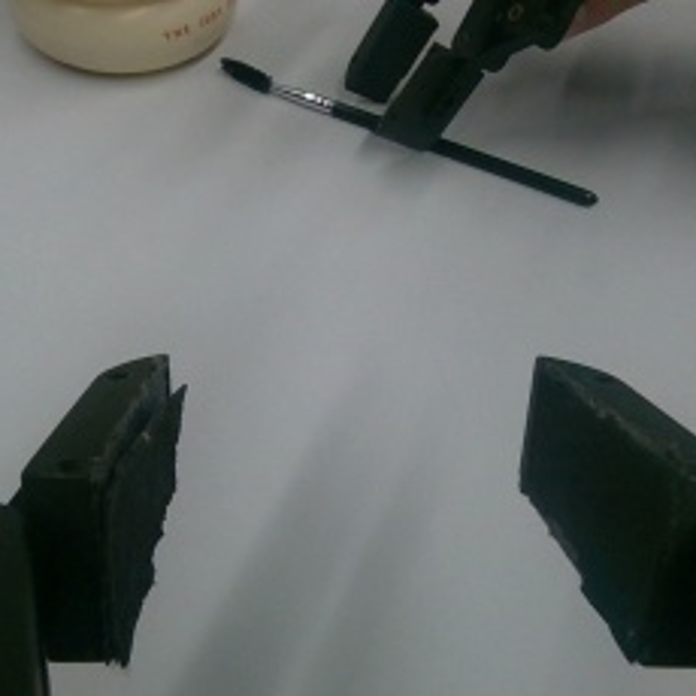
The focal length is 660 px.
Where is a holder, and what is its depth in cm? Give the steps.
Position in the image: (119, 28)
Edge pixels: (22, 37), (222, 37)
Size in pixels = 222 - 22 = 200 px
Actual size ≈ 8.5 cm
Distance from the camera = focal length · actual size / size in pixels = 660 · 8.5 / 200 = 28.1 cm
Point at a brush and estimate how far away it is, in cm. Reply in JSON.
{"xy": [479, 158], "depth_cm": 26.6}
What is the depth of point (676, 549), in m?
0.07
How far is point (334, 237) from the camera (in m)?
0.24
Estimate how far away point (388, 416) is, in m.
0.20
